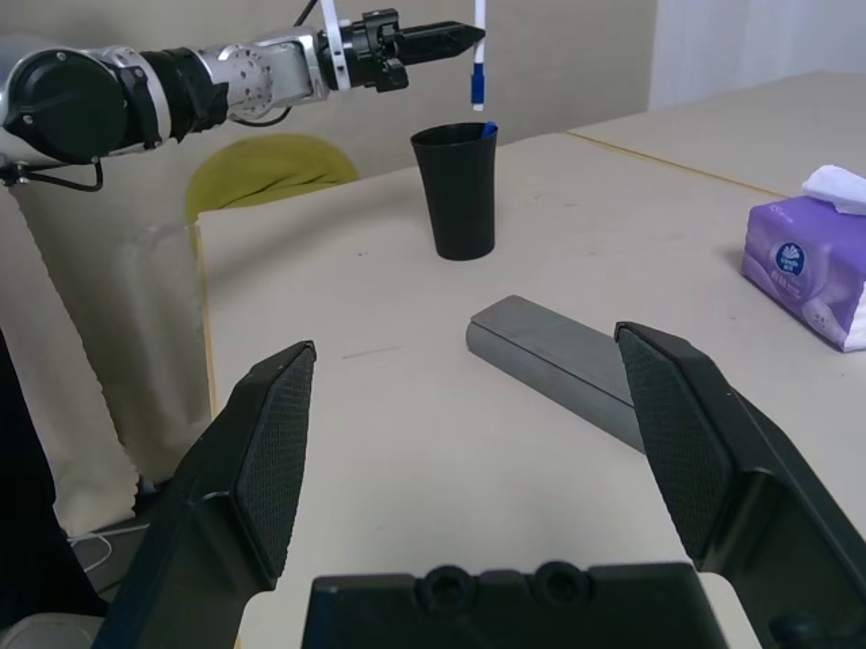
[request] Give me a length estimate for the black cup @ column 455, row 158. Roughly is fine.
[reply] 131 mm end to end.
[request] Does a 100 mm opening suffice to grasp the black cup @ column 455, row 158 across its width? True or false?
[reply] True
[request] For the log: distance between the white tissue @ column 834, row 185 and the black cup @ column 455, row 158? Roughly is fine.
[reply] Straight line: 289 mm.
